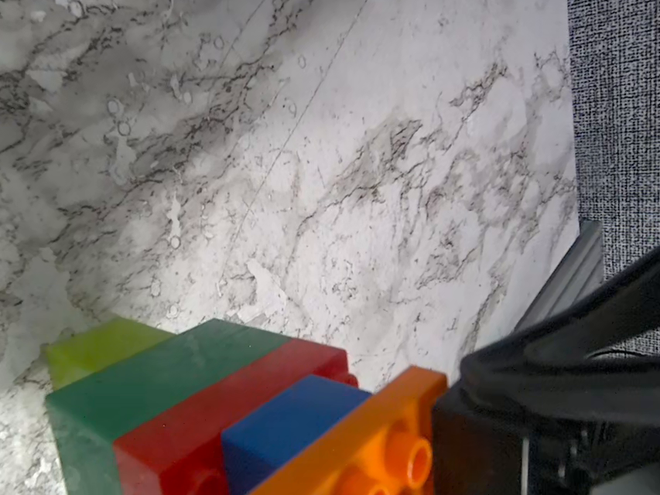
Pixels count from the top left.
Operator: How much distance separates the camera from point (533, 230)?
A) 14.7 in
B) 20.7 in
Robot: B
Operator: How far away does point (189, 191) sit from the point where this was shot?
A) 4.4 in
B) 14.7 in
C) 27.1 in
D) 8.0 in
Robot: D
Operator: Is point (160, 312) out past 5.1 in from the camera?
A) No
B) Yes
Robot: B
